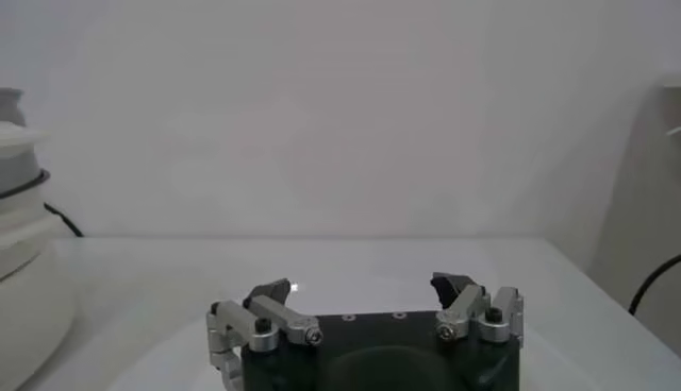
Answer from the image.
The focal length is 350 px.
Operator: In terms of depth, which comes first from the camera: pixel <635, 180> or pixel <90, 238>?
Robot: Pixel <635, 180>
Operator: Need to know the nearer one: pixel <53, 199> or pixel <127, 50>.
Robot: Pixel <127, 50>
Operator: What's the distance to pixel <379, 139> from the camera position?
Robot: Approx. 47.7cm
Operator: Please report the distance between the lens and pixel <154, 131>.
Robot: Approx. 50.5cm
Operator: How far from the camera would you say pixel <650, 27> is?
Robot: Approx. 40.0cm
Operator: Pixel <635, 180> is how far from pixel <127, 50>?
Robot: Approx. 70.3cm
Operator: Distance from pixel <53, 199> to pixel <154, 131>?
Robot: Approx. 22.4cm
